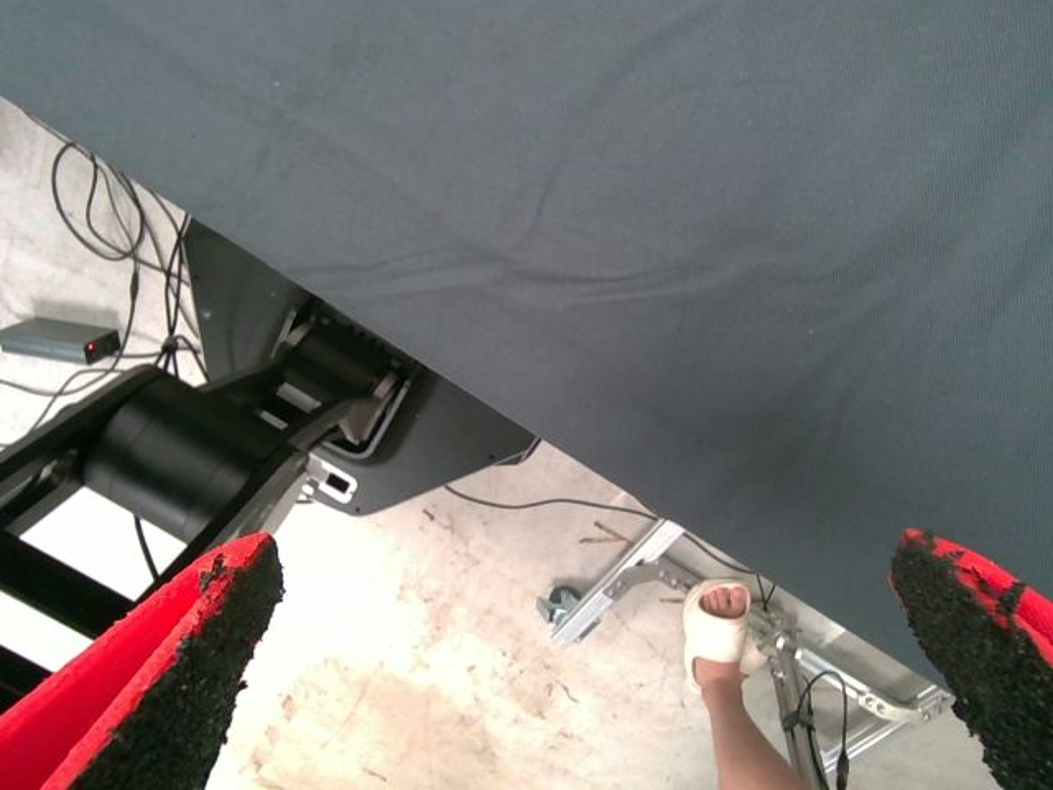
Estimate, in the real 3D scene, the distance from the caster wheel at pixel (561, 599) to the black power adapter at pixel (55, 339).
Roughly 114.5 cm.

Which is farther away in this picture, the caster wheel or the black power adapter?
The more distant is the caster wheel.

